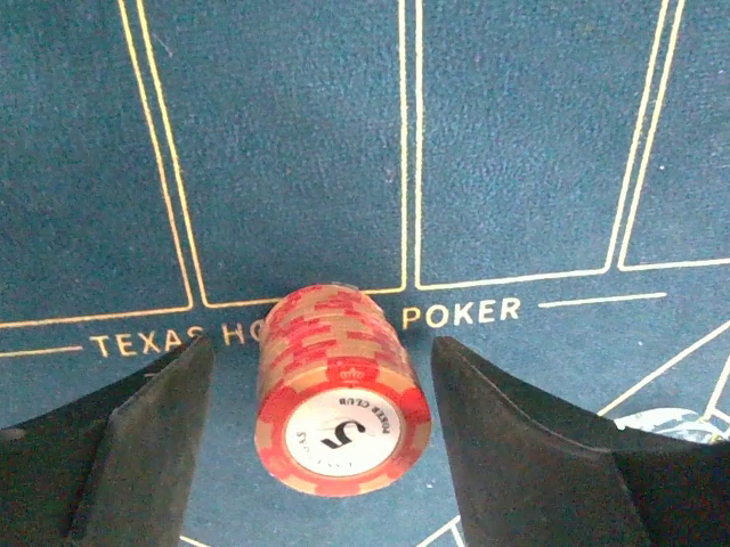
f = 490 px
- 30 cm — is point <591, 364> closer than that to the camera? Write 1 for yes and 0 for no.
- 1
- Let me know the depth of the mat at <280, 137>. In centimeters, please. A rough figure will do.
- 12 cm.
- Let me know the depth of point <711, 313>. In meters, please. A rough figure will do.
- That's 0.17 m.
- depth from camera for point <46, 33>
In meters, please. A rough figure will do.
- Depth: 0.11 m.
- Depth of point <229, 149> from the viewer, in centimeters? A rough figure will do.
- Depth: 12 cm.
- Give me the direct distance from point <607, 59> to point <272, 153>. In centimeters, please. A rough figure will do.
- They're about 9 cm apart.
